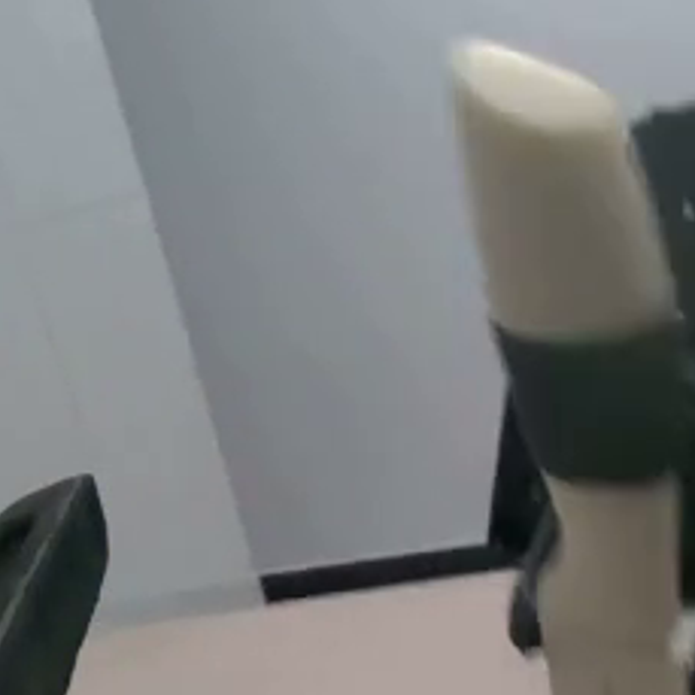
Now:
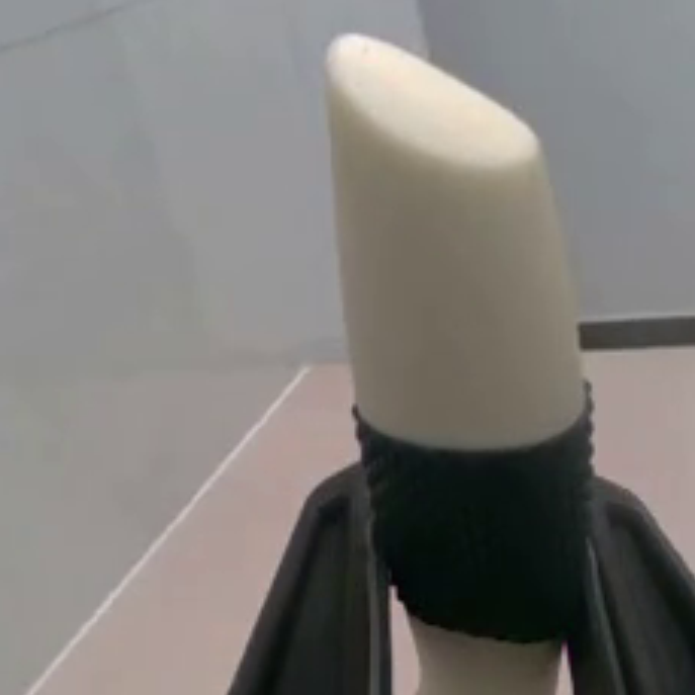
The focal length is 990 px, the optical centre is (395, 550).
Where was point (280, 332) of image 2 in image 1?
hidden
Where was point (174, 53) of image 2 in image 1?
out of view
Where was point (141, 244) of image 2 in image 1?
out of view
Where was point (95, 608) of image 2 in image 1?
out of view
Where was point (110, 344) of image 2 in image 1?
out of view
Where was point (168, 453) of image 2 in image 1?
out of view
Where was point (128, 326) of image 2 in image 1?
out of view
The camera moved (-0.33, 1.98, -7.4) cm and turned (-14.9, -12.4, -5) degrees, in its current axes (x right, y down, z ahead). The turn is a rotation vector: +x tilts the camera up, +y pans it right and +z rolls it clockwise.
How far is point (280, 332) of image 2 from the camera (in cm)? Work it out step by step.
Same point in image 1: hidden, so can't triangulate
Depth ≈ 107.3 cm
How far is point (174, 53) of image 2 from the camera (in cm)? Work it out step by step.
Same point in image 1: out of view, so can't triangulate
Depth ≈ 87.2 cm
